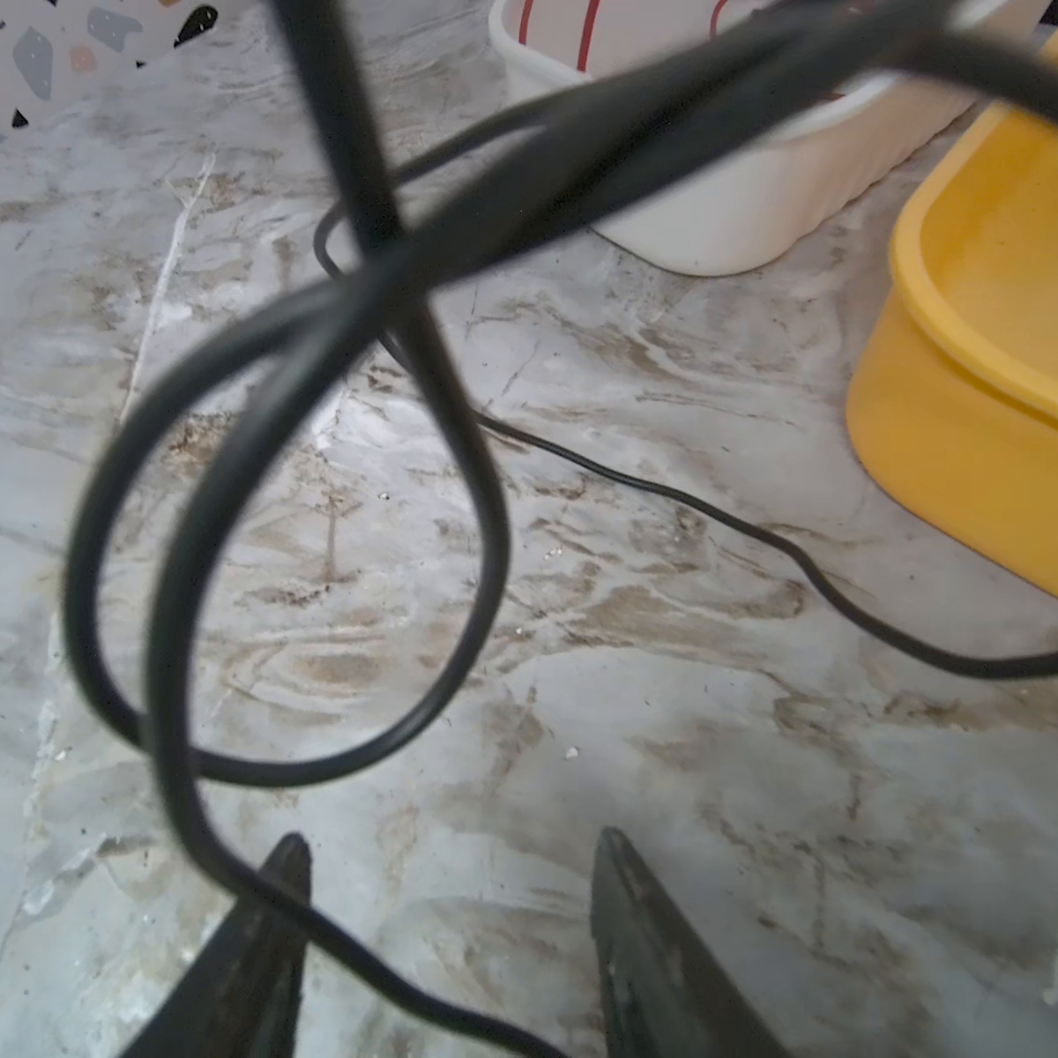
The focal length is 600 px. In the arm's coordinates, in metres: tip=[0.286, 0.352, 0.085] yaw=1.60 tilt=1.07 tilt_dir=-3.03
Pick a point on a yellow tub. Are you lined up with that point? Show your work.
Yellow tub: at (1050, 346)
Spot straight below the gripper: (483, 897)
Gap right in the picture ~ 0.202 m
Gap up in the picture ~ 0.150 m
Picture right, in the arm's axes = (cos(yaw), sin(yaw)) = (cos(1.60), sin(1.60)) = (-0.029, 1.000)
Picture up, in the arm's axes = (-sin(yaw), cos(yaw)) = (-1.000, -0.029)
Move = gap right * picture right + gap up * picture up = 0.202 * (-0.029, 1.000) + 0.150 * (-1.000, -0.029) = (-0.156, 0.198) m
Target = tip + move = (0.286, 0.352) + (-0.156, 0.198) = (0.130, 0.550) m
Distance to move = sqrt((-0.156)**2 + 0.198**2) = 0.252 m
Lined up (within 0.02 m)? 0.252 >= 0.02, so no
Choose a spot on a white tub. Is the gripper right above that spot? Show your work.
White tub: at (715, 226)
Spot straight below the gripper: (483, 897)
Gap right in the picture ~ 0.097 m
Gap up in the picture ~ 0.196 m
Picture right, in the arm's axes = (cos(yaw), sin(yaw)) = (cos(1.60), sin(1.60)) = (-0.029, 1.000)
Picture up, in the arm's axes = (-sin(yaw), cos(yaw)) = (-1.000, -0.029)
Move = gap right * picture right + gap up * picture up = 0.097 * (-0.029, 1.000) + 0.196 * (-1.000, -0.029) = (-0.199, 0.091) m
Target = tip + move = (0.286, 0.352) + (-0.199, 0.091) = (0.087, 0.443) m
Distance to move = sqrt((-0.199)**2 + 0.091**2) = 0.219 m
Lined up (within 0.02 m)? 0.219 >= 0.02, so no
